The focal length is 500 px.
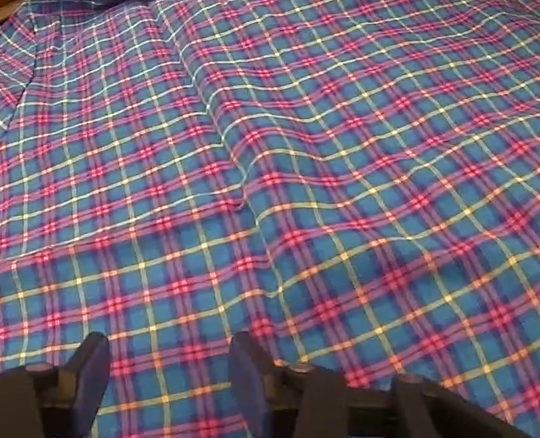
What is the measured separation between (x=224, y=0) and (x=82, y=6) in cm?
11.5

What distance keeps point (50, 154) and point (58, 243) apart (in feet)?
0.190

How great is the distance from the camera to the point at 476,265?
16.0 centimetres

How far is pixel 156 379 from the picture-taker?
0.154 m

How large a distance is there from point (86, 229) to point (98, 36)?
153 mm

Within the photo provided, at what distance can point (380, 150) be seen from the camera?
8.11 inches

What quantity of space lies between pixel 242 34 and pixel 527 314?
201 millimetres

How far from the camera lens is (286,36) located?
261 millimetres

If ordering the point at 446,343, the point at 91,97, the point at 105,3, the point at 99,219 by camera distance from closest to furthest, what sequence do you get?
the point at 446,343 < the point at 99,219 < the point at 91,97 < the point at 105,3

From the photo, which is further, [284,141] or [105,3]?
[105,3]

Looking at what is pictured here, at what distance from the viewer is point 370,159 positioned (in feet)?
0.666

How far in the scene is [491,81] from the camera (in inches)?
8.85

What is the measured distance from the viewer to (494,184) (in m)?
0.176

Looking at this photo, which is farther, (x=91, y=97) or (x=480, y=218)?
(x=91, y=97)

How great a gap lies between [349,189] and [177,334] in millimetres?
85

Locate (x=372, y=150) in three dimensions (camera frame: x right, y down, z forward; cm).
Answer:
(4.3, -2.8, 20.6)

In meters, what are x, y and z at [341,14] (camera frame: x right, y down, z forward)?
(0.045, -0.116, 0.270)

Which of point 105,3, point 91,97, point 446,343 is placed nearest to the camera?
point 446,343

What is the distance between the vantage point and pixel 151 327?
165mm

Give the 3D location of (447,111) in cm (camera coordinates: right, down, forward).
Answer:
(8.1, -4.8, 21.3)

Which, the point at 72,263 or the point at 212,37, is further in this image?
the point at 212,37

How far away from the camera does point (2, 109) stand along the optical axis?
254mm

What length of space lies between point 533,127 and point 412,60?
0.075 m
